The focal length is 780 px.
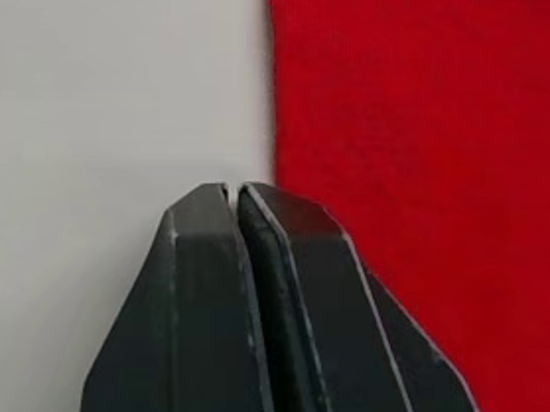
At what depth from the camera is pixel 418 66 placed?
0.110 metres

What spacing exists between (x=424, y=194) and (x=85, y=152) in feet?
0.145

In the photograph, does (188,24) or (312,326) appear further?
(188,24)

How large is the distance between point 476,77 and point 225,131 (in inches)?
1.38

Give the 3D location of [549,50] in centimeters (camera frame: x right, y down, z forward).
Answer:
(3.8, -2.2, 11.3)

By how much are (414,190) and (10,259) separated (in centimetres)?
5.2

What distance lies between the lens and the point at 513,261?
0.327ft

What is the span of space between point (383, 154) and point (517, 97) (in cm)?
2.1

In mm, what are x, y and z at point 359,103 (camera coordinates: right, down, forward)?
(11, -14, 107)

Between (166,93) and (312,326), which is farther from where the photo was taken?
(166,93)

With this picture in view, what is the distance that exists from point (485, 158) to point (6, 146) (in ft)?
0.208

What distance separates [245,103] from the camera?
0.348 ft

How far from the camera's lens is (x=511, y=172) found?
0.105 m

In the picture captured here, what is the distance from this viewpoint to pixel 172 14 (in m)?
0.112

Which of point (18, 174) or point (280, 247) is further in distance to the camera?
point (18, 174)

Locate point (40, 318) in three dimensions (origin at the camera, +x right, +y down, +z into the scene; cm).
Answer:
(-2.9, 1.4, 9.4)

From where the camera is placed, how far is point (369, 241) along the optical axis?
9.9cm

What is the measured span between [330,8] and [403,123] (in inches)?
0.88

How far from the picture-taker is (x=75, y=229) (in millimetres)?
98

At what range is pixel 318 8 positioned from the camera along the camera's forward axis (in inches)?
4.54

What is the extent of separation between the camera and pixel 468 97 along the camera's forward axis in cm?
10.8
